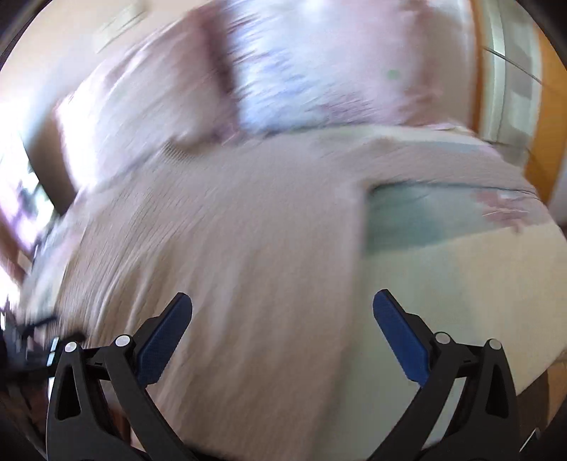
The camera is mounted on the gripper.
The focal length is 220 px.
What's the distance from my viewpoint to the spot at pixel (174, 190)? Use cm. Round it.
The camera is 29cm from the spot at pixel (174, 190).
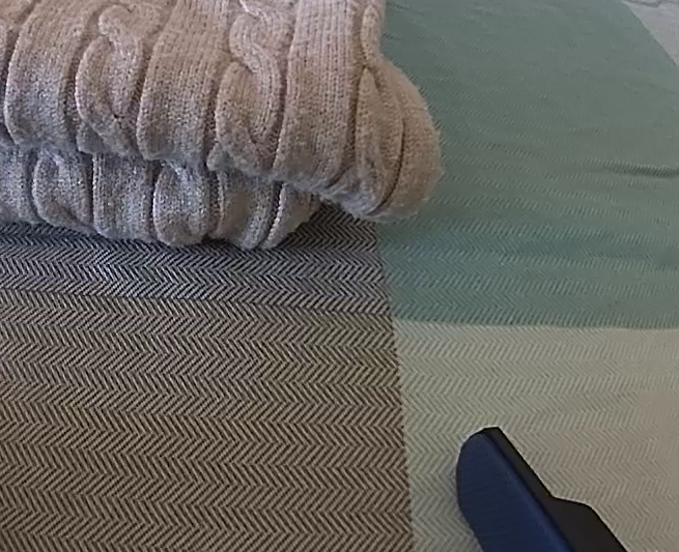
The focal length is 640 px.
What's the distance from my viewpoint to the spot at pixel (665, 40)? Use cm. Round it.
The camera is 27cm from the spot at pixel (665, 40).
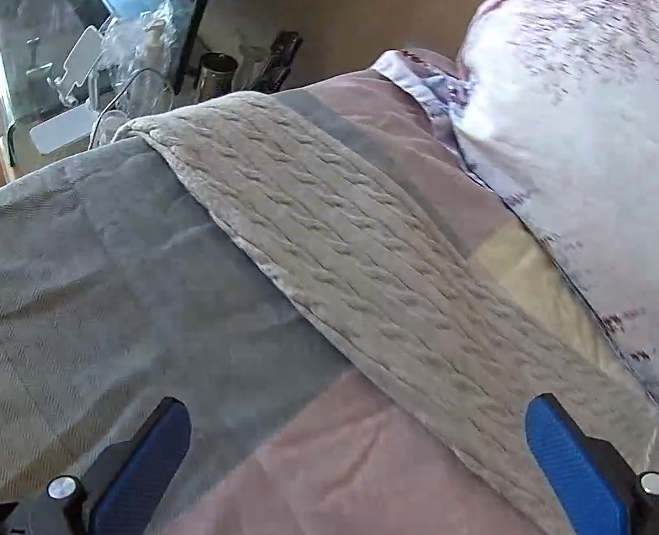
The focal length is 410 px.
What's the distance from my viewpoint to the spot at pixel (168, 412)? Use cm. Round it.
The camera is 10cm from the spot at pixel (168, 412).
